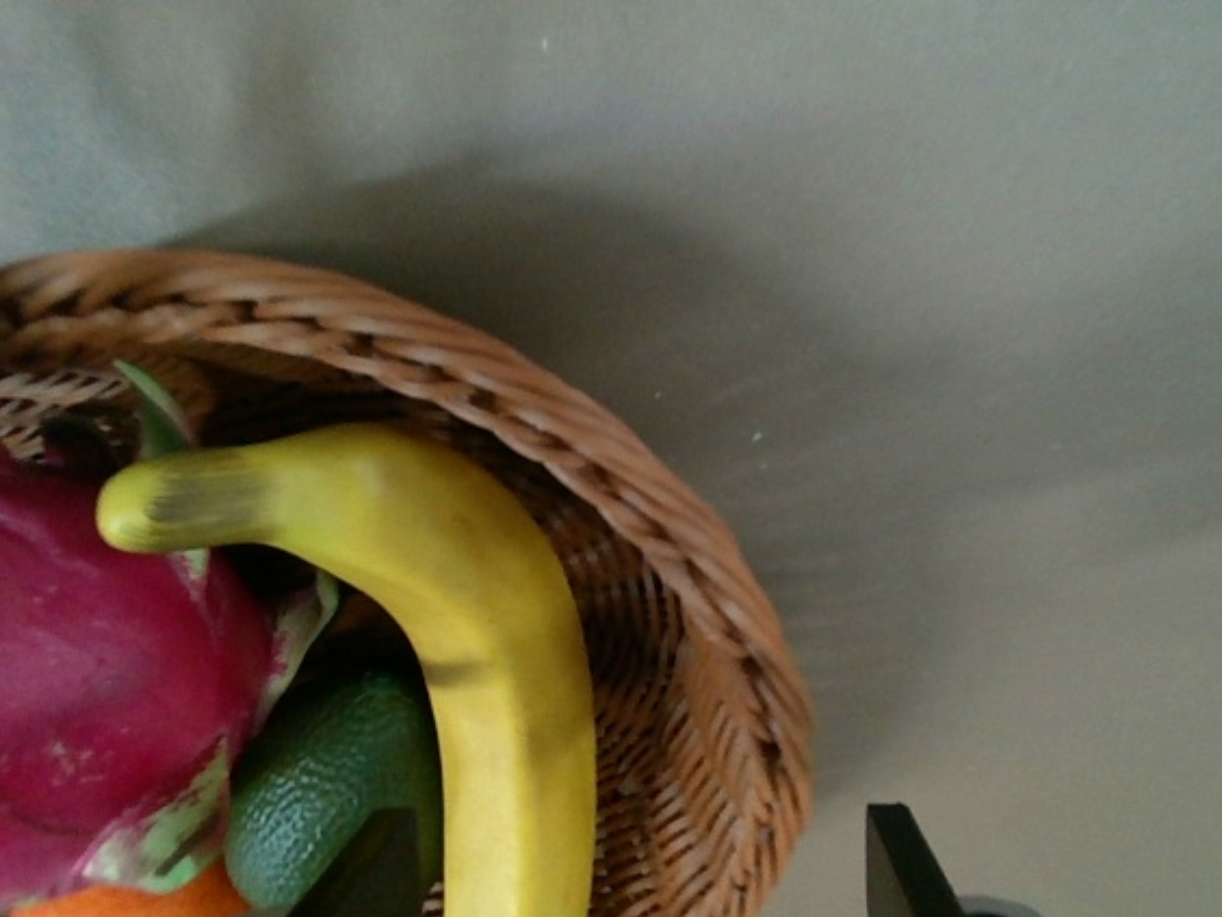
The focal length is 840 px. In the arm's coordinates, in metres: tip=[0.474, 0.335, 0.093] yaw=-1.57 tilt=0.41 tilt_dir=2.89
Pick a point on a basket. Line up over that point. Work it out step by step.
Basket: at (694, 629)
Spot straight below the gripper: (694, 563)
Offset right in the picture ≈ 0.007 m
Offset up in the picture ≈ 0.025 m (measured parallel to the ground, though from here the point appears below the landing spot)
Picture right, in the arm's axes = (cos(yaw), sin(yaw)) = (cos(-1.57), sin(-1.57)) = (0.001, -1.000)
Picture up, in the arm's axes = (-sin(yaw), cos(yaw)) = (1.000, 0.001)
Move = offset right · picture right + offset up · picture up = 0.007 · (0.001, -1.000) + 0.025 · (1.000, 0.001) = (0.025, -0.007) m
New position = tip + move = (0.474, 0.335) + (0.025, -0.007) = (0.499, 0.328) m
Distance to move = √(0.025² + (-0.007)²) = 0.026 m
Lined up before the move (within 0.02 m)? 0.026 ≥ 0.02, so no
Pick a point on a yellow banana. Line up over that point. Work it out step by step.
Yellow banana: at (488, 694)
Spot straight below the gripper: (694, 563)
Offset right in the picture ≈ -0.043 m
Offset up in the picture ≈ -0.002 m
Picture right, in the arm's axes = (cos(yaw), sin(yaw)) = (cos(-1.57), sin(-1.57)) = (0.001, -1.000)
Picture up, in the arm's axes = (-sin(yaw), cos(yaw)) = (1.000, 0.001)
Move = offset right · picture right + offset up · picture up = -0.043 · (0.001, -1.000) + (-0.002) · (1.000, 0.001) = (-0.002, 0.043) m
New position = tip + move = (0.474, 0.335) + (-0.002, 0.043) = (0.472, 0.378) m
Distance to move = √((-0.002)² + 0.043²) = 0.043 m
Lined up before the move (within 0.02 m)? 0.043 ≥ 0.02, so no
